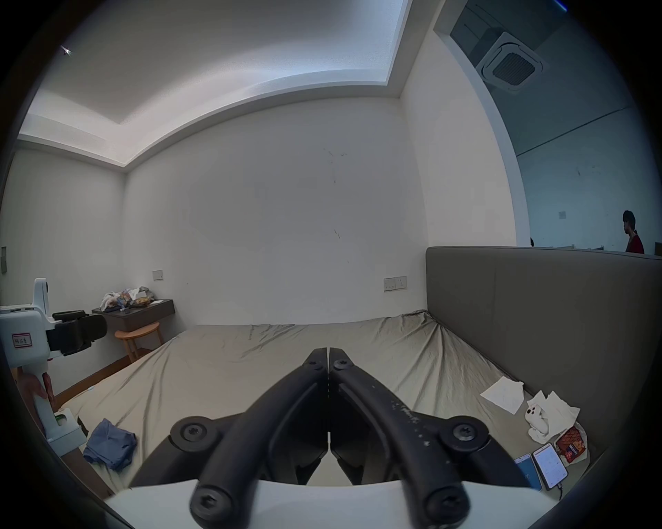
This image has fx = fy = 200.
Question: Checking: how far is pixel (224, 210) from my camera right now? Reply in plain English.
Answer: 138 cm, roughly.

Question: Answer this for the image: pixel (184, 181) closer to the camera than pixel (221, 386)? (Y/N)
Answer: N.

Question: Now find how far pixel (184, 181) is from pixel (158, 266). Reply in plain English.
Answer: About 86 cm.

